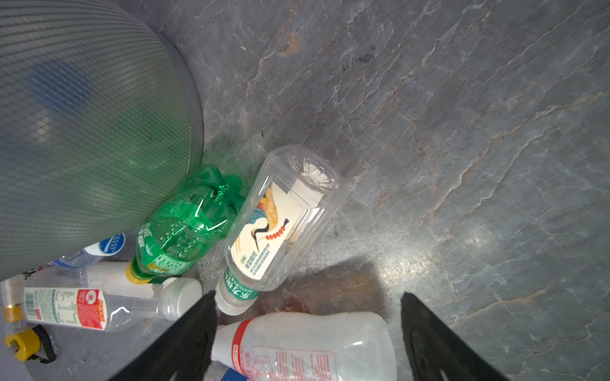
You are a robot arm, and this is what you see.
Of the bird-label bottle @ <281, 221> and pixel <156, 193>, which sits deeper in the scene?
Pixel <156, 193> is more distant.
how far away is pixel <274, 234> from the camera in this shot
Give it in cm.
14.7 cm or so.
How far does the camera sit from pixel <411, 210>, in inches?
Somewhere near 7.0 in.
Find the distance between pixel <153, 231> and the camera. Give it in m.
0.188 m or so.
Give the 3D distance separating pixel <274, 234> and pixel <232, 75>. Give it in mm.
It comes to 153 mm.
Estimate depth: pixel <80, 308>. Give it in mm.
Maybe 231 mm.
